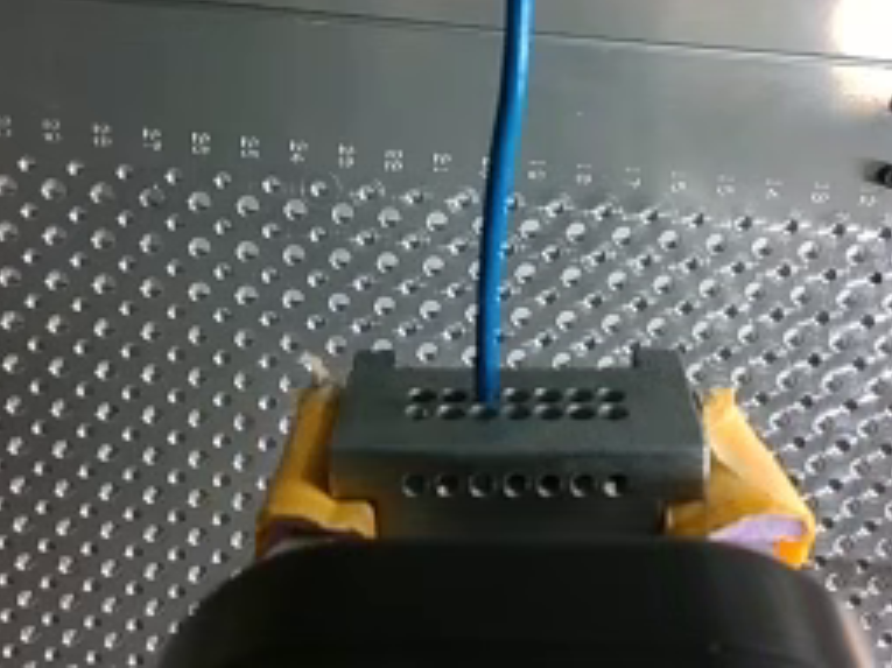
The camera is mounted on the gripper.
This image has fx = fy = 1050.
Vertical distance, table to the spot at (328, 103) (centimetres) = 0.0
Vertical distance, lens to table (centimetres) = 43.2
